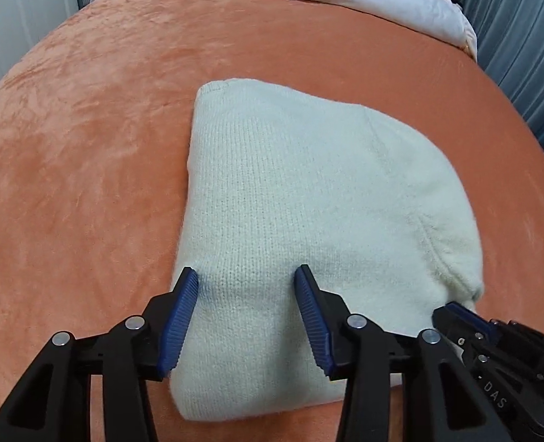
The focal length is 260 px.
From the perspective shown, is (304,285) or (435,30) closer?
(304,285)

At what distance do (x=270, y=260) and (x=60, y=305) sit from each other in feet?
0.524

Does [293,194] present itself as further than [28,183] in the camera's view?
No

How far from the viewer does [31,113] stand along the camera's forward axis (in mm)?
211

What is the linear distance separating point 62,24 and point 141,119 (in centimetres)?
55.4

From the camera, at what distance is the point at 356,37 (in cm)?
49.4

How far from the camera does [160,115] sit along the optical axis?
248mm

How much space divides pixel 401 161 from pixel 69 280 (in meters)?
0.281

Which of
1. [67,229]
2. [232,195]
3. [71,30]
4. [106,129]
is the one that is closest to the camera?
[232,195]

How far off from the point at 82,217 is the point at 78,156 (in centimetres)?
7.5

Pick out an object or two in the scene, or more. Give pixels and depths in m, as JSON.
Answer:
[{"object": "orange plush blanket", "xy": [75, 166], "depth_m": 0.196}]

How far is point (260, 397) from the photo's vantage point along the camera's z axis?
0.351ft

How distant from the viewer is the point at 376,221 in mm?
162

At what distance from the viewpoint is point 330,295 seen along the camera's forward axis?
10.0 centimetres

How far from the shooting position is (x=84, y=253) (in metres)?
0.164

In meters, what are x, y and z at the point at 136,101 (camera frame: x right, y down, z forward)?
(-0.154, -0.138, 0.252)

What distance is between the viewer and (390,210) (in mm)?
171

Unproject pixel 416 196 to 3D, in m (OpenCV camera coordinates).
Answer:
(0.115, -0.017, 0.185)
